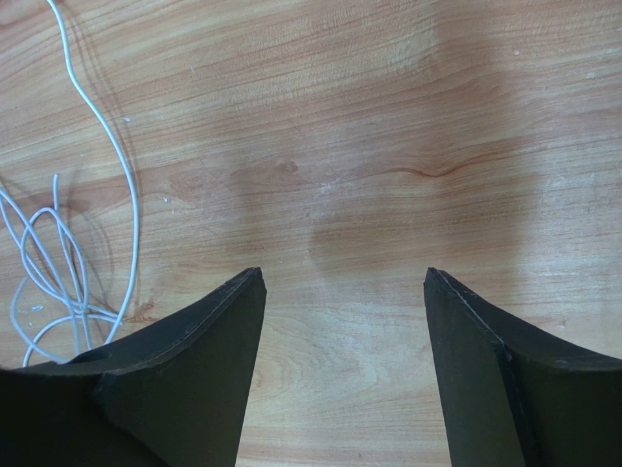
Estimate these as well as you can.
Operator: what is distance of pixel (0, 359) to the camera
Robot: about 27.1 cm
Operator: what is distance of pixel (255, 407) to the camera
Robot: about 20.8 cm
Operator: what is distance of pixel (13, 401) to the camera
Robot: about 4.6 cm
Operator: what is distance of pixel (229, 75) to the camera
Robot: about 17.4 cm
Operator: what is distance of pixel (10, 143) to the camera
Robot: about 22.7 cm
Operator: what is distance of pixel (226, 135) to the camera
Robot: about 18.1 cm
